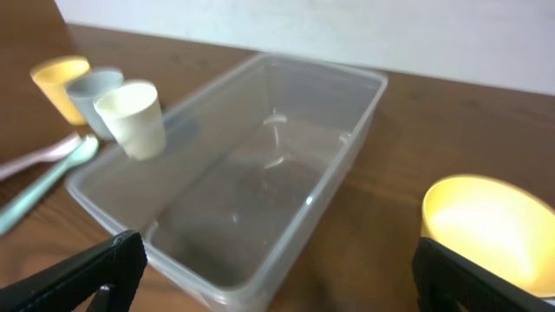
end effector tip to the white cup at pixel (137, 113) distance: 317 mm
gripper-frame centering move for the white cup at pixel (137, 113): left by 172 mm; down by 26 mm
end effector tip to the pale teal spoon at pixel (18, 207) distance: 399 mm
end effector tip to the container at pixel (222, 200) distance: 257 mm
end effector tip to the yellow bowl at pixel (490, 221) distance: 305 mm
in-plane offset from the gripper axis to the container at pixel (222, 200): left by 65 mm; down by 122 mm
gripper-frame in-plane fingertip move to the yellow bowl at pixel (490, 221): right by 227 mm; down by 115 mm
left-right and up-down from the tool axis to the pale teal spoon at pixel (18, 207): left by 315 mm; down by 129 mm
